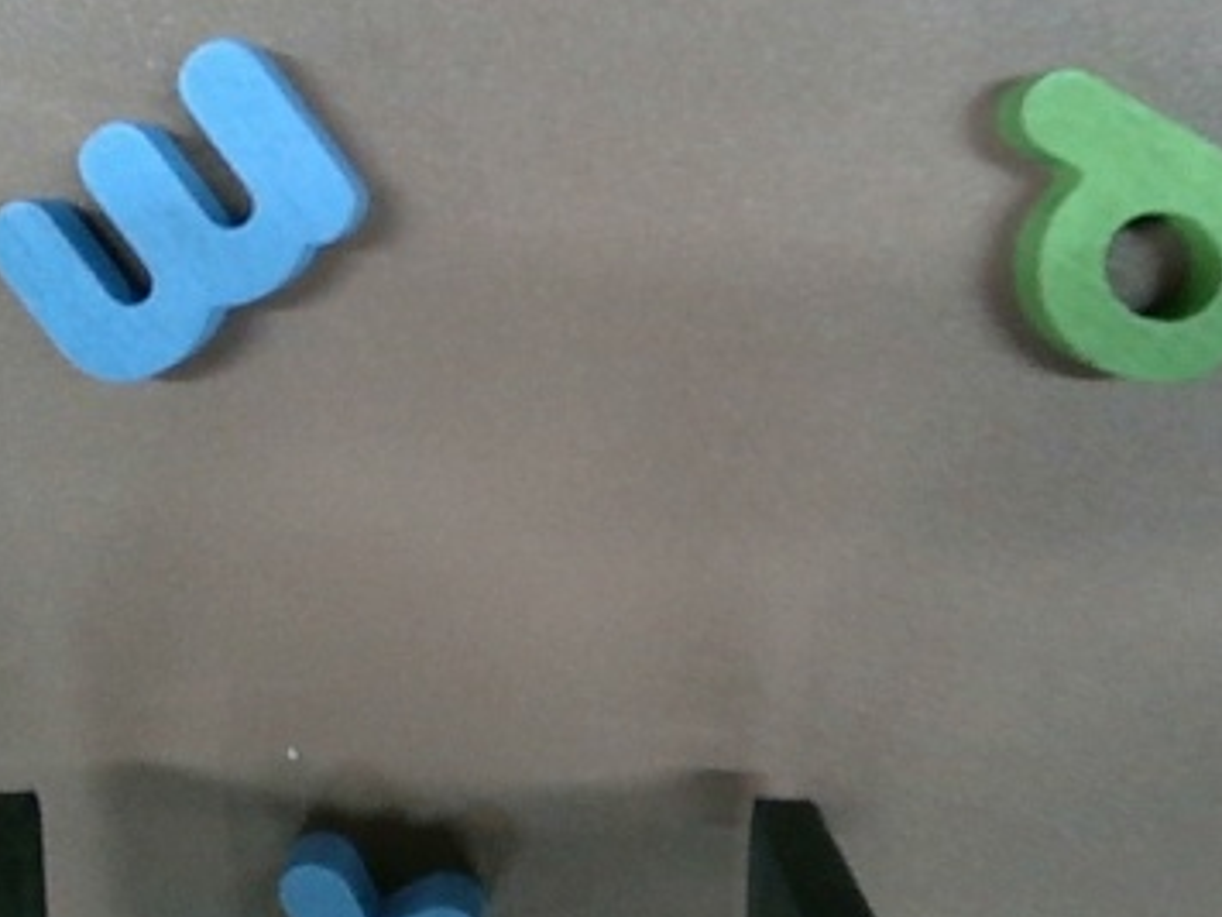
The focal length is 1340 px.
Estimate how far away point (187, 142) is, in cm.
14.4
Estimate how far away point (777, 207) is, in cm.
14.0
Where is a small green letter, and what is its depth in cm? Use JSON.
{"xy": [1127, 163], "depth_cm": 12.9}
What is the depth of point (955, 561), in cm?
14.6
